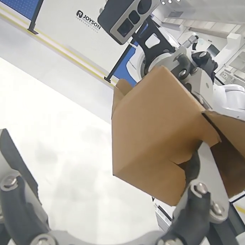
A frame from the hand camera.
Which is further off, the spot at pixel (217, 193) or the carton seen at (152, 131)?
The carton seen at (152, 131).
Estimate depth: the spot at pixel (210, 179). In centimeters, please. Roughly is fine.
9 centimeters.
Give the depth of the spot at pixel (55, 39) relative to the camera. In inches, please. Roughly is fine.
110 inches.
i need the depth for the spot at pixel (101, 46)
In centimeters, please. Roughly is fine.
287 centimeters.
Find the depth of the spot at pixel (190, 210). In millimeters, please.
72 millimeters.
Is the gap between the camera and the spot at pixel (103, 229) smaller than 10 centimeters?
No.
